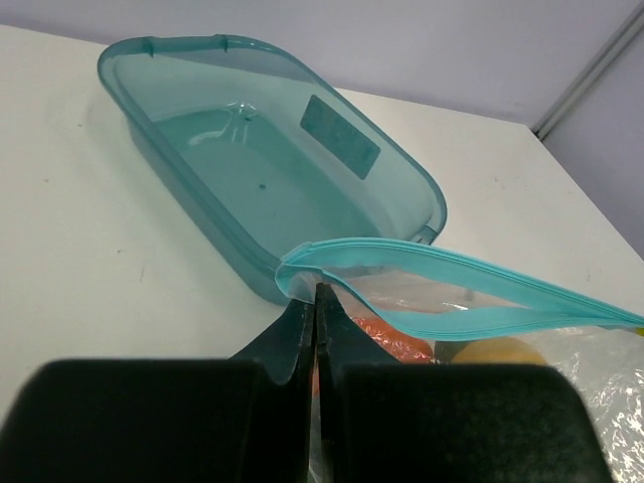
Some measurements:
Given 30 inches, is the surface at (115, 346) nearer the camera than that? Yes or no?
Yes

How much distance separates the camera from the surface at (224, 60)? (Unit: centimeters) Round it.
50 centimeters

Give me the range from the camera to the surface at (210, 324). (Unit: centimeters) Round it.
33 centimeters

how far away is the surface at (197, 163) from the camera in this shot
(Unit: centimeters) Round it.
45 centimeters

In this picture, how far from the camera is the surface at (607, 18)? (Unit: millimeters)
716 millimeters

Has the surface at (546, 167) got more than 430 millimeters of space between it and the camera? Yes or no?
Yes

